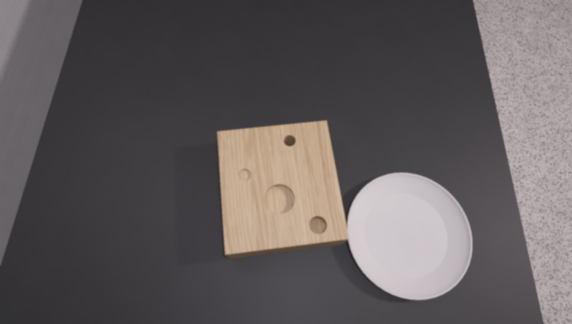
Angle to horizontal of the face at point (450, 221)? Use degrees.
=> 24 degrees
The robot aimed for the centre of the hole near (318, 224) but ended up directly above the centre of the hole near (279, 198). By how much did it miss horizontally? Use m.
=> 0.049 m
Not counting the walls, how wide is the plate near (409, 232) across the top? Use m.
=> 0.140 m
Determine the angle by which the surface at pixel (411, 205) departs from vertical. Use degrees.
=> 90 degrees
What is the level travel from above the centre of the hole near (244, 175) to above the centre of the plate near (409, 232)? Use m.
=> 0.196 m
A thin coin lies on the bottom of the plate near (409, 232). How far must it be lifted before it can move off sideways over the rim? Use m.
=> 0.011 m
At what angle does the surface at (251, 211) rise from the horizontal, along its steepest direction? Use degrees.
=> 0 degrees
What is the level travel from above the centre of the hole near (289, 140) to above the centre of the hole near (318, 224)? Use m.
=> 0.101 m
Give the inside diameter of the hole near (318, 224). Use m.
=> 0.019 m
